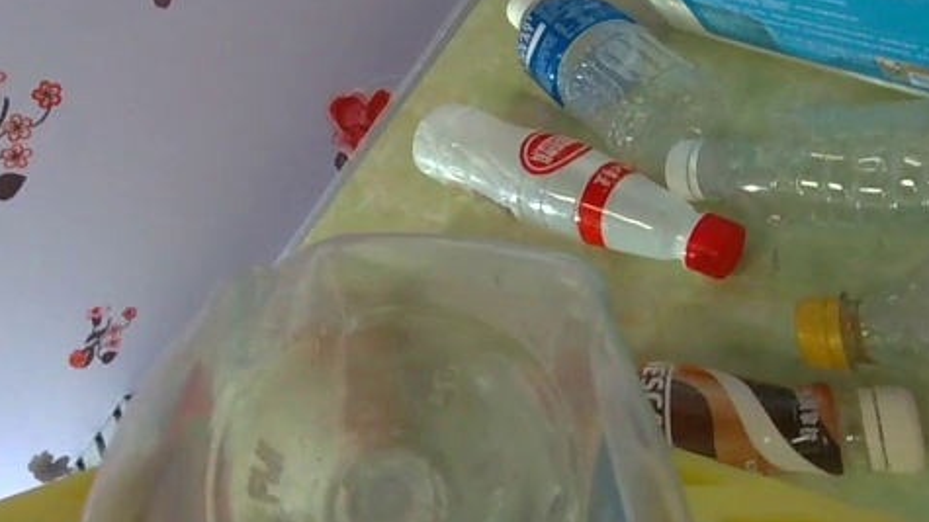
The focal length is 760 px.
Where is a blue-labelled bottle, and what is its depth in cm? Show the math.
Position in the image: (597, 63)
Opposite edges: (568, 110), (646, 27)
Apparent span = √((646 - 568)² + (110 - 27)²) = 114 px
Physical span ≈ 6.2 cm
Distance from the camera = focal length × physical span / apparent span = 760 × 6.2 / 114 = 41.3 cm
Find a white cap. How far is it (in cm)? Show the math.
Position in the image: (888, 407)
Opposite edges: (885, 388), (900, 472)
Apparent span = √((900 - 885)² + (472 - 388)²) = 85 px
Physical span ≈ 3.2 cm
Distance from the camera = focal length × physical span / apparent span = 760 × 3.2 / 85 = 28.6 cm
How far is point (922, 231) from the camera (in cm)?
33.2
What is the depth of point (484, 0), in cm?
59.6
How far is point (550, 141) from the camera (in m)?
0.434
